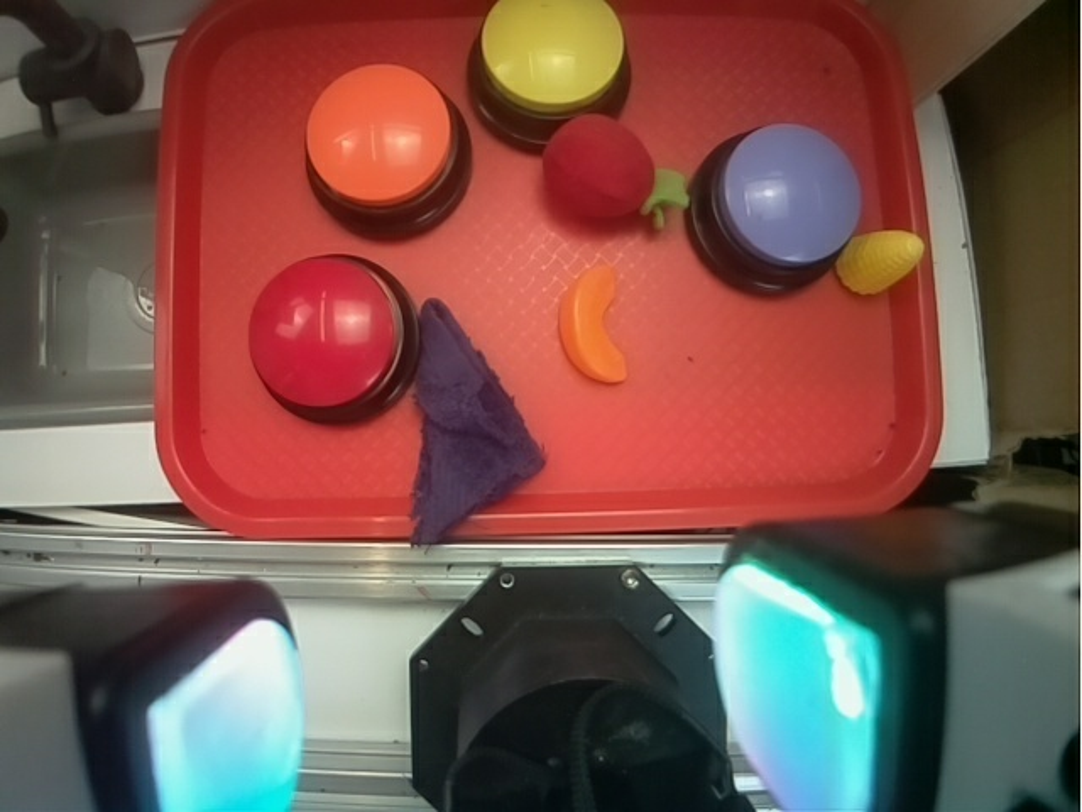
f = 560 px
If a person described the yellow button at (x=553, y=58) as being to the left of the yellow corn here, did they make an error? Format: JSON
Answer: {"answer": "no"}
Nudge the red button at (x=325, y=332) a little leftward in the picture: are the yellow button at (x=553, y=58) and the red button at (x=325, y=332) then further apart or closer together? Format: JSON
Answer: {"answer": "further apart"}
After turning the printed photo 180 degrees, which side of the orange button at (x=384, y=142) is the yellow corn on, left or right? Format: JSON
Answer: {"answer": "left"}
